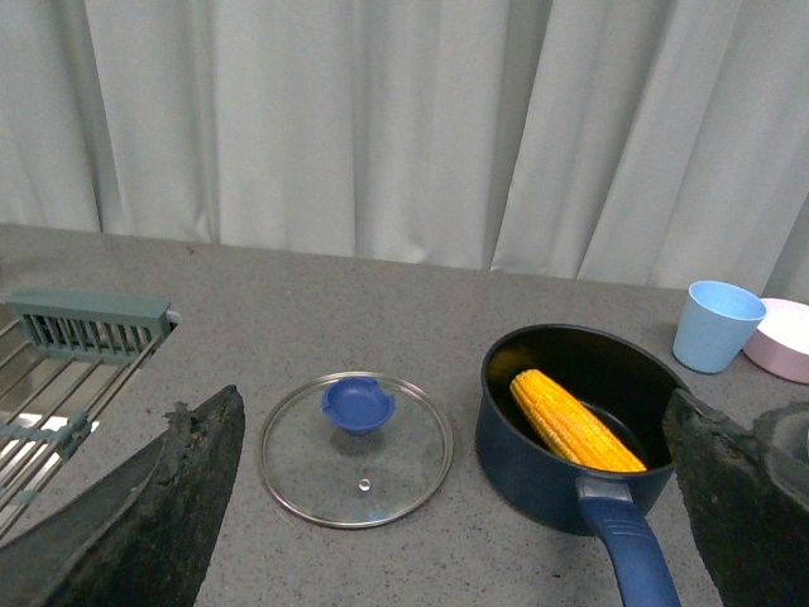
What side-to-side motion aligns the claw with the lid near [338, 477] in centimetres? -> 6.4 to the left
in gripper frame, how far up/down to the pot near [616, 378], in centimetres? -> 21.8 down
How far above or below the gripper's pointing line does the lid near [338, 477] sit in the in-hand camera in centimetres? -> 25.8 down
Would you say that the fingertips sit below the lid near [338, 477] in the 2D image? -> no
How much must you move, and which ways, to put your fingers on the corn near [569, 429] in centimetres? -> 12.0 to the right, then 20.9 down, then 21.6 forward
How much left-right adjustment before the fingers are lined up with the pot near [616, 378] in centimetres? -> 18.6 to the right
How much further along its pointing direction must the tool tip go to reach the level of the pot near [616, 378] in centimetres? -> 29.1
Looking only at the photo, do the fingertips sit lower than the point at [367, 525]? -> no
